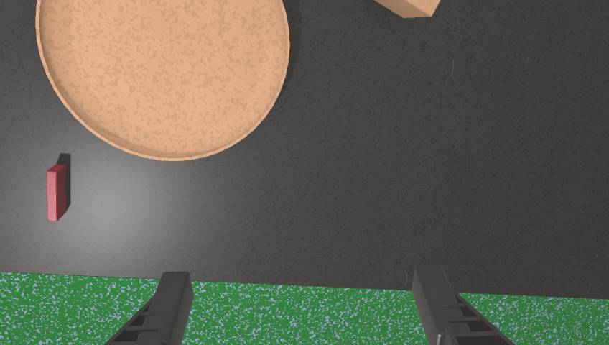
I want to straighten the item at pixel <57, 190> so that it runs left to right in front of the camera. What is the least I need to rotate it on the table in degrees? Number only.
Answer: 82
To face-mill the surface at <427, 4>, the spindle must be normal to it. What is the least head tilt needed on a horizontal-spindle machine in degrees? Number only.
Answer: 90
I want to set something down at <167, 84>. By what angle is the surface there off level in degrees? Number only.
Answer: 0
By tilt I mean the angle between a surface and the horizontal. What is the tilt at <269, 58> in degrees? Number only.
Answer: 26
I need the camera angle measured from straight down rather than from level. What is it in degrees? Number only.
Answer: 19
